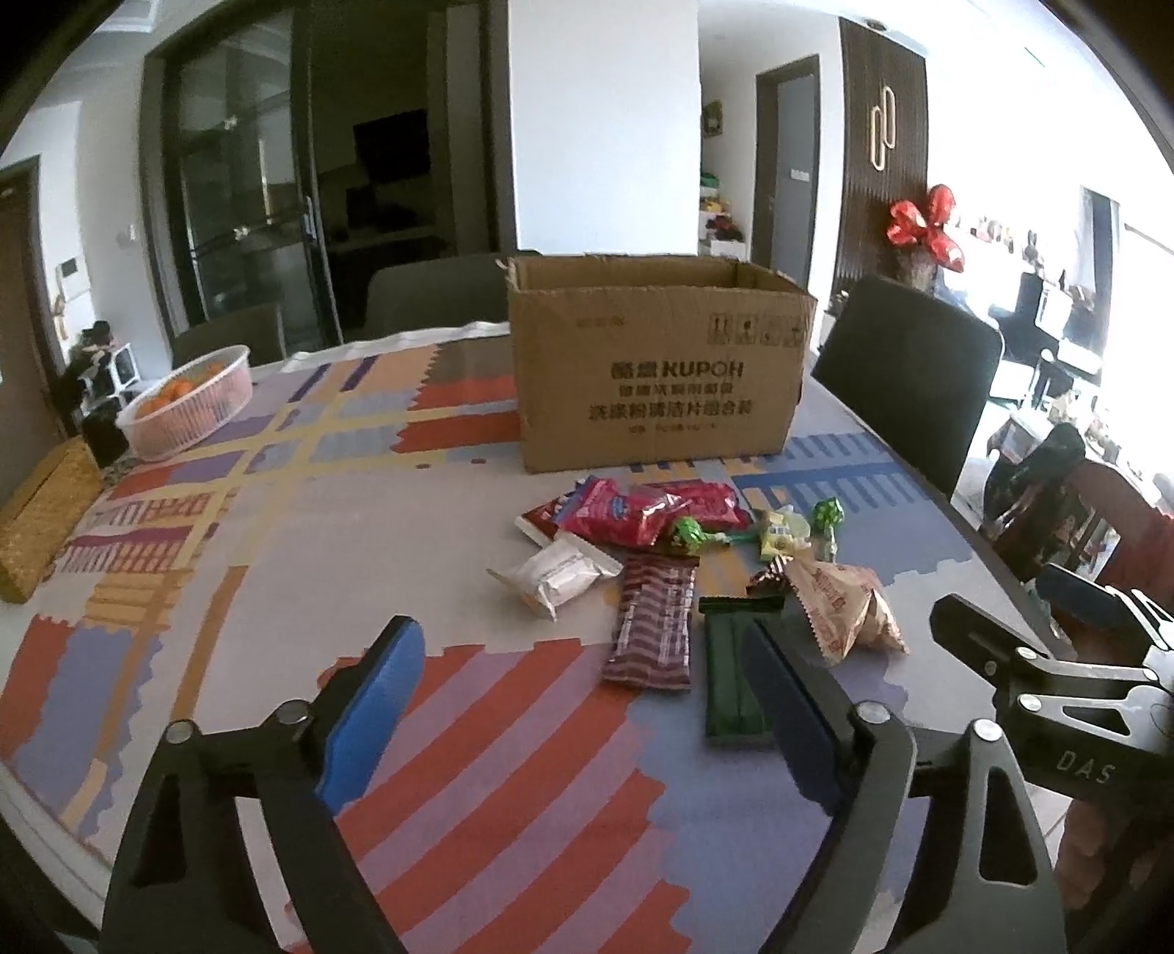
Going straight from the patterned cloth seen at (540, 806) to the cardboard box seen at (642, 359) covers 28.1 cm.
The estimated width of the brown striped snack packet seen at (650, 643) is 4.0 cm.
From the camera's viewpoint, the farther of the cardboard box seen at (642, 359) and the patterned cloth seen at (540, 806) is the cardboard box.
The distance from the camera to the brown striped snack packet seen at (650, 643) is 22.9 cm.
